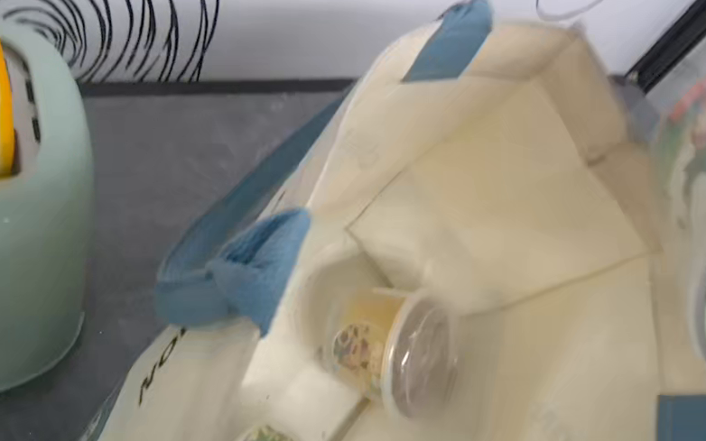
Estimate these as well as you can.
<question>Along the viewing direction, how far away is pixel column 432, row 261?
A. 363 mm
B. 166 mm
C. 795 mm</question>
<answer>A. 363 mm</answer>
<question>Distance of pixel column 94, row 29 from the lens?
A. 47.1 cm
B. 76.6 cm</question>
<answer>A. 47.1 cm</answer>
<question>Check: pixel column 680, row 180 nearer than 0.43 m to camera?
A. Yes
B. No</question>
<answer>A. Yes</answer>
